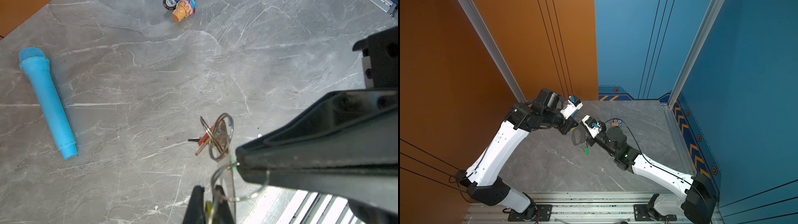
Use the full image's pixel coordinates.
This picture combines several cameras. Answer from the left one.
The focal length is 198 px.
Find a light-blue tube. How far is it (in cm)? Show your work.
Location: (48, 100)
Edges: (27, 48), (76, 155)
Apparent size = sqrt((76 - 27)^2 + (155 - 48)^2) = 118 px
Actual size ≈ 23.2 cm
Distance = focal length * actual size / apparent size = 198 * 23.2 / 118 = 38.9 cm
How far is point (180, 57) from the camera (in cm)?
46.9
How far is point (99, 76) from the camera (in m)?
0.448
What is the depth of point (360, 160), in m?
0.068
